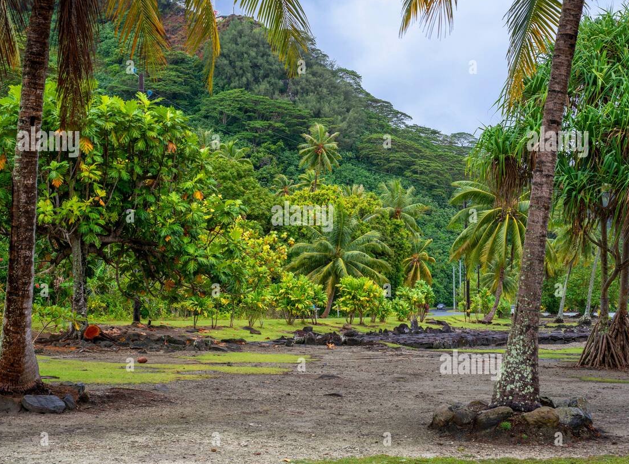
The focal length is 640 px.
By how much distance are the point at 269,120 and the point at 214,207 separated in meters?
55.4

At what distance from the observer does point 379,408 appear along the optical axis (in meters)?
9.07

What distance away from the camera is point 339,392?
1052 cm

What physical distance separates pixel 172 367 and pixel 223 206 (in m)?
4.30

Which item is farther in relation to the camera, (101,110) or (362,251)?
(362,251)

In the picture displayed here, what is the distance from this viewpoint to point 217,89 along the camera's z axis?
75.9 meters

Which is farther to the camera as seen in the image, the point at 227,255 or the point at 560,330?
the point at 560,330

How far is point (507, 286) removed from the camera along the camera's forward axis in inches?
2124

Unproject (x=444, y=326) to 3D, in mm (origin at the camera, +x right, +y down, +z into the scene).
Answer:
(6347, 4620, 31460)

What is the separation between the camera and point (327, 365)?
15.0 metres

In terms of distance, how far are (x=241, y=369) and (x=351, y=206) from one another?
33.5 meters

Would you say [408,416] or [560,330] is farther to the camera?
[560,330]

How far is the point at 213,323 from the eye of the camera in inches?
896

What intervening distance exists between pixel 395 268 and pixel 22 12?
134ft

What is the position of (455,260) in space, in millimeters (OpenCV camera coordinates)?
(8855, 1807, 40591)

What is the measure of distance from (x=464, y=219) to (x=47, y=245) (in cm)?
3229

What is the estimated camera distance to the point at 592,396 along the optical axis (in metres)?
10.3

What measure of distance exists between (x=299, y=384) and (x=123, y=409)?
12.8 ft

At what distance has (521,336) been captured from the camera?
7368 mm

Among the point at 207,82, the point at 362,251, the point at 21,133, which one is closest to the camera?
the point at 21,133

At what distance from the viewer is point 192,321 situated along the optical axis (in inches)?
985

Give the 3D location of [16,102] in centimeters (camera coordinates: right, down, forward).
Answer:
(-605, -262, 1293)

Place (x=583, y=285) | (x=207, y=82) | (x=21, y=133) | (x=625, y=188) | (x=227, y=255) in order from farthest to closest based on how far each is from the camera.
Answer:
1. (x=583, y=285)
2. (x=227, y=255)
3. (x=625, y=188)
4. (x=207, y=82)
5. (x=21, y=133)
